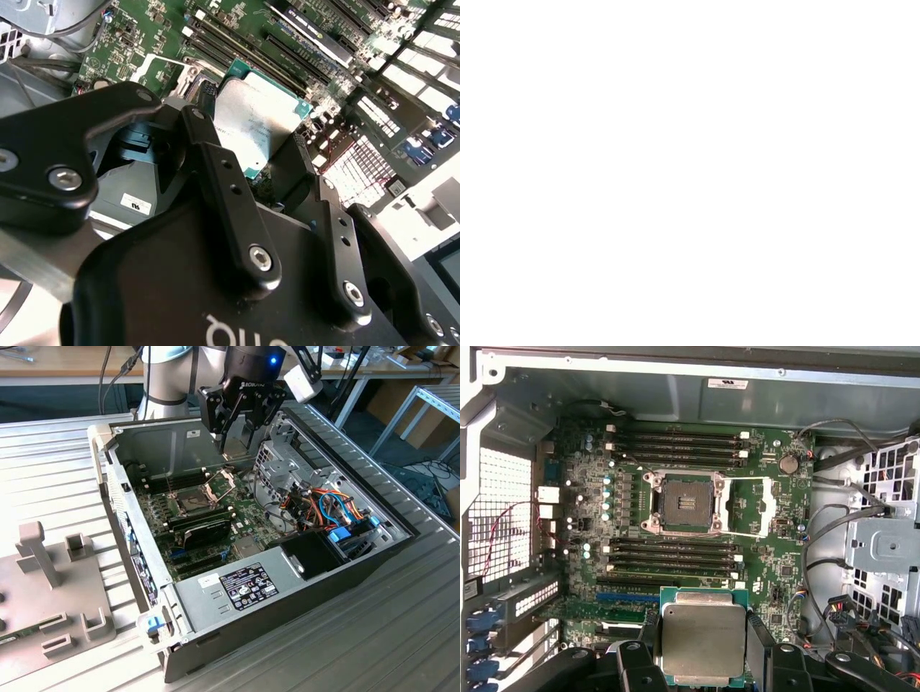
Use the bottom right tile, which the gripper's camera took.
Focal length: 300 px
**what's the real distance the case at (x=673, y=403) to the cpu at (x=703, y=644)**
~221 mm

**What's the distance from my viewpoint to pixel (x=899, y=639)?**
~265 mm

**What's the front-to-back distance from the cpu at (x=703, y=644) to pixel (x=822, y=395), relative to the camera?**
~95 mm

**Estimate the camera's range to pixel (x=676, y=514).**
~344 mm

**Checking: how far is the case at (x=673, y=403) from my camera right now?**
~284 mm

